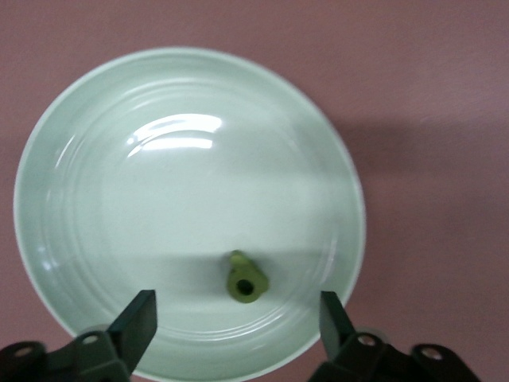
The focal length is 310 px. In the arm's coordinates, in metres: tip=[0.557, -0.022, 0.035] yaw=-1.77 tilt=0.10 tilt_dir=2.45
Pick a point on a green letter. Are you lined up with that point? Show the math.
Green letter: at (244, 279)
Where the gripper would land: (243, 283)
Error right in the image ≈ 0.000 m
Error up in the image ≈ 0.001 m
Image right, in the arm's axes = (cos(yaw), sin(yaw)) = (cos(-1.77), sin(-1.77)) = (-0.198, -0.980)
Image up, in the arm's axes = (-sin(yaw), cos(yaw)) = (0.980, -0.198)
Move = error right × image right + error up × image up = 0.000 × (-0.198, -0.980) + 0.001 × (0.980, -0.198) = (0.001, 0.000) m
New position = tip + move = (0.557, -0.022) + (0.001, 0.000) = (0.558, -0.022) m
Length of the move = √(0.001² + 0.000²) = 0.001 m
Lined up (within 0.02 m)? 0.001 < 0.02, so yes
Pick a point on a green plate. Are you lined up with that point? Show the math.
Green plate: at (95, 159)
Where the gripper would land: (243, 283)
Error right in the image ≈ -0.089 m
Error up in the image ≈ 0.080 m
Image right, in the arm's axes = (cos(yaw), sin(yaw)) = (cos(-1.77), sin(-1.77)) = (-0.198, -0.980)
Image up, in the arm's axes = (-sin(yaw), cos(yaw)) = (0.980, -0.198)
Move = error right × image right + error up × image up = -0.089 × (-0.198, -0.980) + 0.080 × (0.980, -0.198) = (0.096, 0.071) m
New position = tip + move = (0.557, -0.022) + (0.096, 0.071) = (0.653, 0.049) m
Length of the move = √(0.096² + 0.071²) = 0.119 m
Lined up (within 0.02 m)? 0.119 ≥ 0.02, so no
